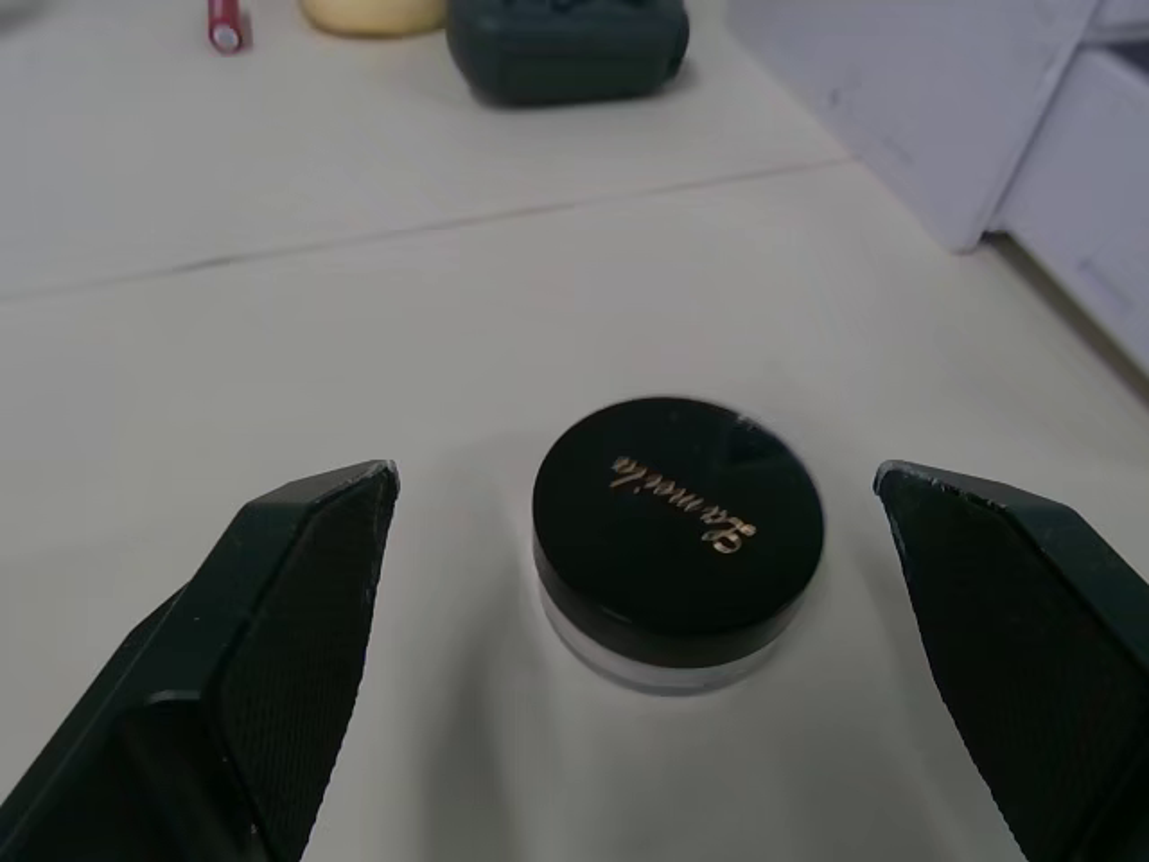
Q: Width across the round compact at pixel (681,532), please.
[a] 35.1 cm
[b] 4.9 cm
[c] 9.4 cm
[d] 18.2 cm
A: b
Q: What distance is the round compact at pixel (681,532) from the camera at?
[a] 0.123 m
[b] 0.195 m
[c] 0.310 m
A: a
